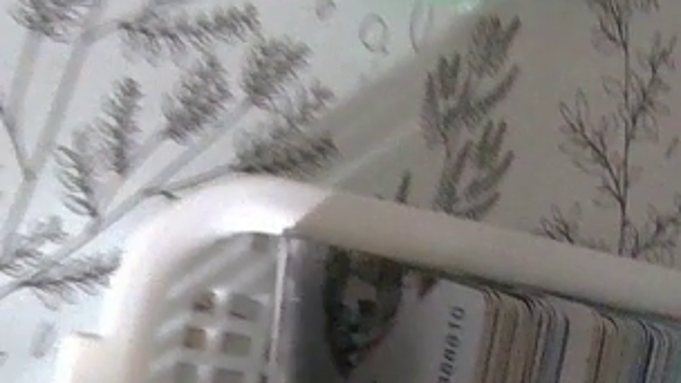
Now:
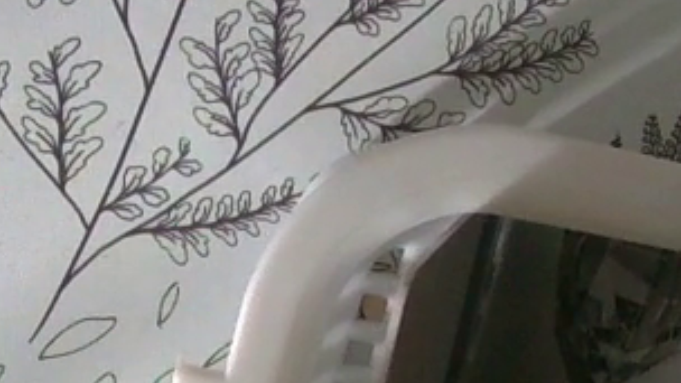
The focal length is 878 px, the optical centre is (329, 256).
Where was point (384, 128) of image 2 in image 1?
hidden
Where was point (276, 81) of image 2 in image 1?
[121, 176]
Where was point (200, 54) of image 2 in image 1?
[66, 157]
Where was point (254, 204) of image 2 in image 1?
[108, 264]
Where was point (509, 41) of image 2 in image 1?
[278, 147]
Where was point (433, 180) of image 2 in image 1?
[228, 209]
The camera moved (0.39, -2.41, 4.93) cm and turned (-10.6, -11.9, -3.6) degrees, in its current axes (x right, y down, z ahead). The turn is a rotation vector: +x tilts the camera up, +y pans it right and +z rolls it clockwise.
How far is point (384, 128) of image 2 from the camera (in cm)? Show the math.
Same point in image 1: hidden, so can't triangulate
Depth ≈ 11.7 cm
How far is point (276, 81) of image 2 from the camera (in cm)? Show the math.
Same point in image 1: (121, 176)
Lens distortion: small
With the camera's turn undone = (121, 176) rotated by (10.6, 11.9, 3.6) degrees = (314, 4)
Disparity in y = 4 - 81 = -77 px
Pixels from centre = 4 - 256 = -252 px
Depth = (focal length · move down - pixels from centre · move ahead) / disparity = (878 · (-2.41) - (-252) · 4.93) / (-77) = (-2115.98 - (-1242.36)) / (-77) = -873.62 / (-77) = 11.3 cm
